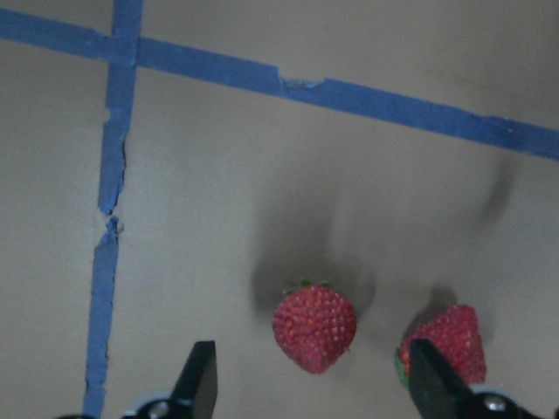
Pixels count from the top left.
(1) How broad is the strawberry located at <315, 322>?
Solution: 2.8 cm or so.
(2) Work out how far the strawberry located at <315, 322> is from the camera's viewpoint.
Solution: Around 14.2 cm.
